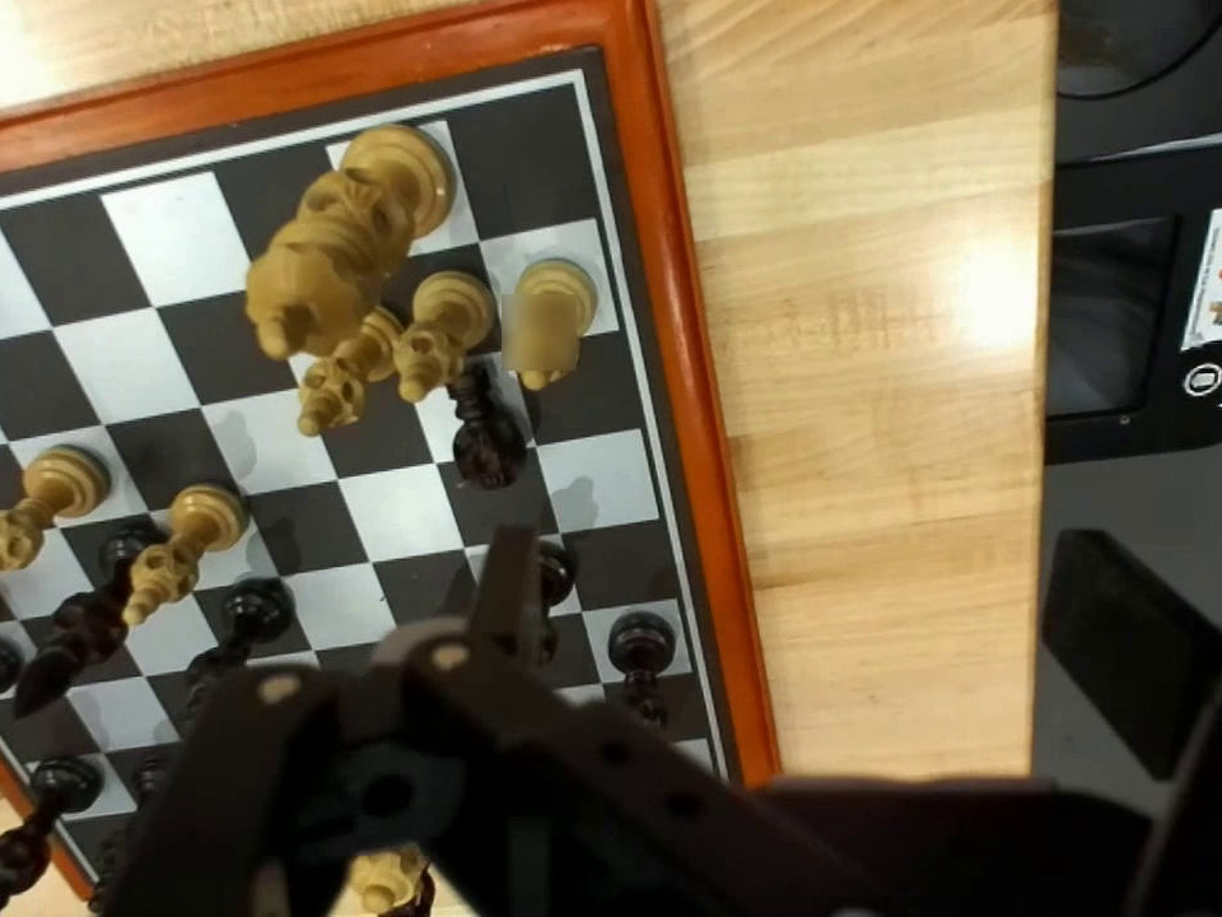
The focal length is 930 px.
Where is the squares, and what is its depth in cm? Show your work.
Location: (401, 517)
Edges: (353, 522), (450, 504)
Apparent span = sqrt((450 - 353)^2 + (522 - 504)^2) = 99 px
True span ≈ 4.0 cm
Depth = focal length * true span / apparent span = 930 * 4.0 / 99 = 37.6 cm
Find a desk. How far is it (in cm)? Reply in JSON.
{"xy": [892, 511], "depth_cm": 38.5}
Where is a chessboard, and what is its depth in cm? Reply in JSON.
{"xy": [689, 357], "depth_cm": 33.4}
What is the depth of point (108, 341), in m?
0.34
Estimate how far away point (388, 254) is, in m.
0.24
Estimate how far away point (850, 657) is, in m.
0.42
